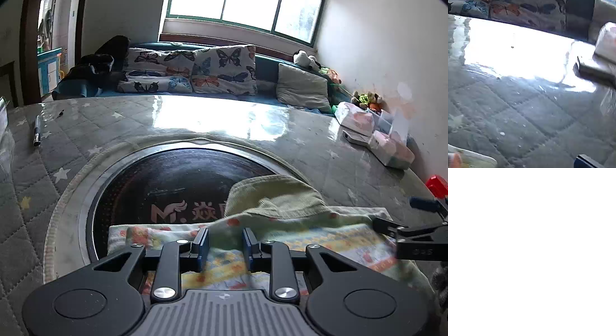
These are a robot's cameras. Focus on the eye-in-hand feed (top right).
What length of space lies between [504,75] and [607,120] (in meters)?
0.142

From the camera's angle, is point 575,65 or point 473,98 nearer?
point 473,98

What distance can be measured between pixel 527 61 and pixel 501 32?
0.118 metres

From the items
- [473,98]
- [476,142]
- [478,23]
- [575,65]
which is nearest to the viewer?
[476,142]

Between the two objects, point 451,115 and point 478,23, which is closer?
point 451,115

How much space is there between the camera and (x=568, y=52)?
439mm

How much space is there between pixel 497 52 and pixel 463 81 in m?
0.107

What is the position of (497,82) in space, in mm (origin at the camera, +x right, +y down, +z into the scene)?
(-42, -2, 280)

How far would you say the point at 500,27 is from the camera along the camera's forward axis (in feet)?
1.522

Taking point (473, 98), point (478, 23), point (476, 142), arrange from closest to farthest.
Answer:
point (476, 142) → point (473, 98) → point (478, 23)

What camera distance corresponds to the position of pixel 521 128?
22.1 centimetres

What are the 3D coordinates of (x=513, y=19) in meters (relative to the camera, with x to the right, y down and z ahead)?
(-0.125, -0.472, 1.661)

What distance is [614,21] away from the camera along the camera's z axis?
1.829 m

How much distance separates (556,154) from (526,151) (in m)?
0.029

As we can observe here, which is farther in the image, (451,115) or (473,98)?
(473,98)

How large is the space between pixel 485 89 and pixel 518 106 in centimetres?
4.4

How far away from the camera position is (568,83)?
32.9 centimetres

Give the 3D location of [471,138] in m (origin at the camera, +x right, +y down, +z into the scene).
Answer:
(-0.052, 0.046, 0.191)

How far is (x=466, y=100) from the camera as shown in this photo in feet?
0.765

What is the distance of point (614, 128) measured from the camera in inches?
10.49

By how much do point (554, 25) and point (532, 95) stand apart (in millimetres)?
1582

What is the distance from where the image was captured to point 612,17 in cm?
182.9

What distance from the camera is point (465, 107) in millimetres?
223
